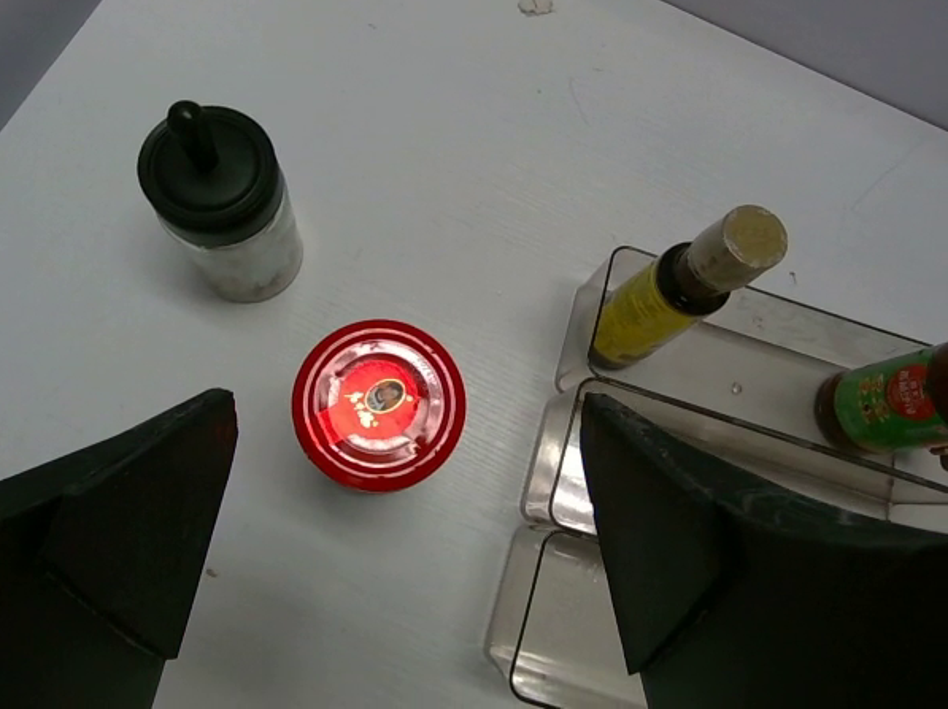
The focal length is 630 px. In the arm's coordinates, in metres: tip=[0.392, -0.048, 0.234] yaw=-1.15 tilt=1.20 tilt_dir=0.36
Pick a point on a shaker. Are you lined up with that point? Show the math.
Shaker: pixel (208, 170)
Where the gripper would land if it went straight down: (382, 447)
Gap right in the picture ≈ -0.079 m
Gap up in the picture ≈ 0.124 m
Picture right, in the arm's axes = (cos(yaw), sin(yaw)) = (cos(-1.15), sin(-1.15)) = (0.408, -0.913)
Picture up, in the arm's axes = (-sin(yaw), cos(yaw)) = (0.913, 0.408)
Move = gap right * picture right + gap up * picture up = -0.079 * (0.408, -0.913) + 0.124 * (0.913, 0.408) = (0.081, 0.123) m
Goal = tip + move = (0.392, -0.048) + (0.081, 0.123) = (0.473, 0.075) m
Length of the move = sqrt(0.081^2 + 0.123^2) = 0.147 m
Lined up (within 0.02 m)? 0.147 >= 0.02, so no
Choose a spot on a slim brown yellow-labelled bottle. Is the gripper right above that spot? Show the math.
Slim brown yellow-labelled bottle: pixel (688, 284)
Where the gripper would land if it went straight down: (382, 447)
Gap right in the picture ≈ 0.133 m
Gap up in the picture ≈ 0.075 m
Picture right, in the arm's axes = (cos(yaw), sin(yaw)) = (cos(-1.15), sin(-1.15)) = (0.408, -0.913)
Picture up, in the arm's axes = (-sin(yaw), cos(yaw)) = (0.913, 0.408)
Move = gap right * picture right + gap up * picture up = 0.133 * (0.408, -0.913) + 0.075 * (0.913, 0.408) = (0.123, -0.091) m
Goal = tip + move = (0.392, -0.048) + (0.123, -0.091) = (0.515, -0.139) m
Length of the move = sqrt(0.123^2 + (-0.091)^2) = 0.153 m
Lined up (within 0.02 m)? 0.153 >= 0.02, so no
